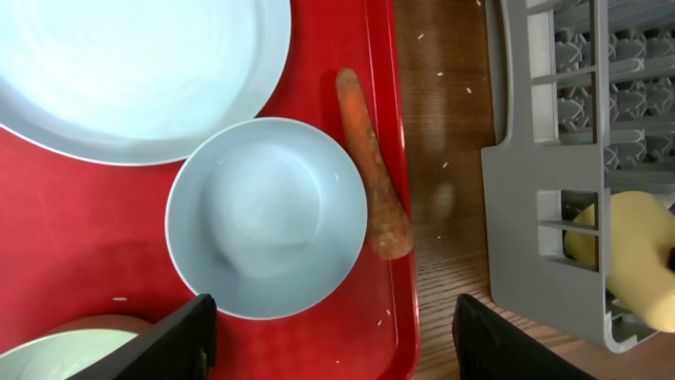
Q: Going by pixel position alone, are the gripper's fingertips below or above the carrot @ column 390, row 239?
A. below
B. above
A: A
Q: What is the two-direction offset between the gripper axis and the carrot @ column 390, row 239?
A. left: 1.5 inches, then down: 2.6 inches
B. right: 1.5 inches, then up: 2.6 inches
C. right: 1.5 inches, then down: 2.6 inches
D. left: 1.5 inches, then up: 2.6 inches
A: C
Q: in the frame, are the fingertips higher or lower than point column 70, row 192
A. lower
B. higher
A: A
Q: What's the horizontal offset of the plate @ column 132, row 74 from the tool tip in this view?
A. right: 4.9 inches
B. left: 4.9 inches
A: B
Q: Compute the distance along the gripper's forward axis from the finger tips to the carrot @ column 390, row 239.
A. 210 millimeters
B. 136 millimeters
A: B
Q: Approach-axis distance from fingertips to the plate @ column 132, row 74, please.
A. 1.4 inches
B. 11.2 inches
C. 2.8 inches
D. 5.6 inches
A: D
